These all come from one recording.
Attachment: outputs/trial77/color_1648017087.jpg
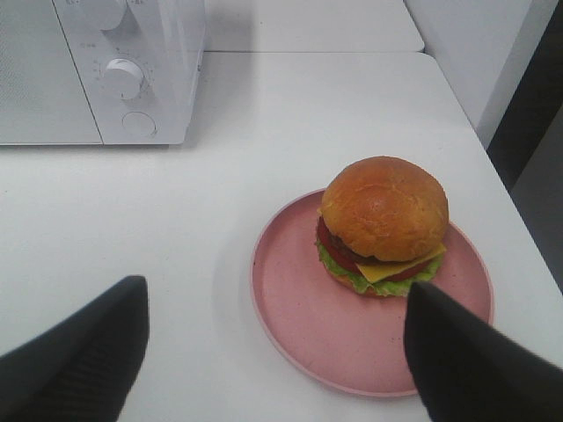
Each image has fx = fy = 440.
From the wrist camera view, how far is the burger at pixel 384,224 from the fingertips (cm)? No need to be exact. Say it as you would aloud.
twenty-three centimetres

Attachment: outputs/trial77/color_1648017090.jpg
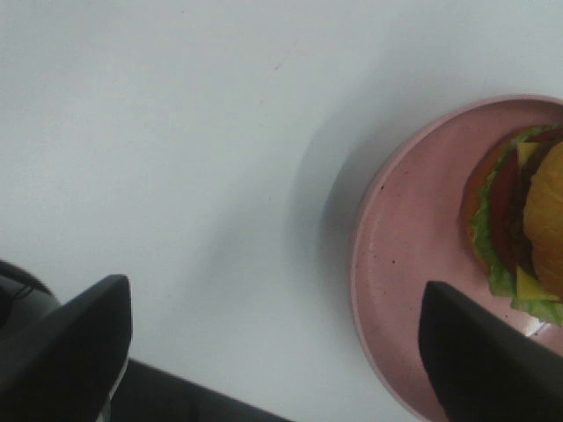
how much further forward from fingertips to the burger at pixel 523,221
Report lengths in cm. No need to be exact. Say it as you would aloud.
eleven centimetres

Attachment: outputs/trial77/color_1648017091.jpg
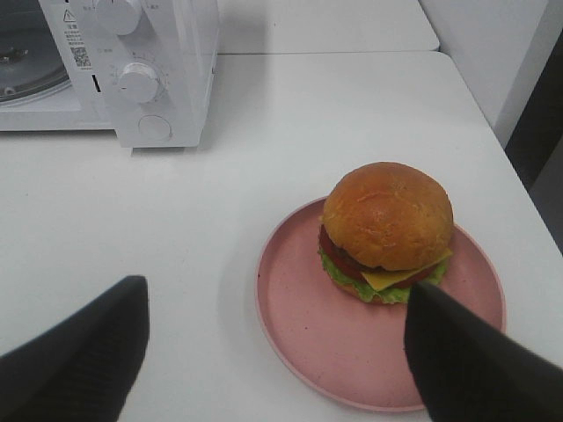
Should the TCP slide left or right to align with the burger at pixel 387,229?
right

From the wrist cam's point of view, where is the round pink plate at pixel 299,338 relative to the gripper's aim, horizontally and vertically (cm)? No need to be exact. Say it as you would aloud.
right two centimetres, down sixteen centimetres

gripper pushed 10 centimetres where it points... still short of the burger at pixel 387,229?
yes

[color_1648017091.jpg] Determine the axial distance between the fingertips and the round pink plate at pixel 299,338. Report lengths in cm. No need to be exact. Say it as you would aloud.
nineteen centimetres

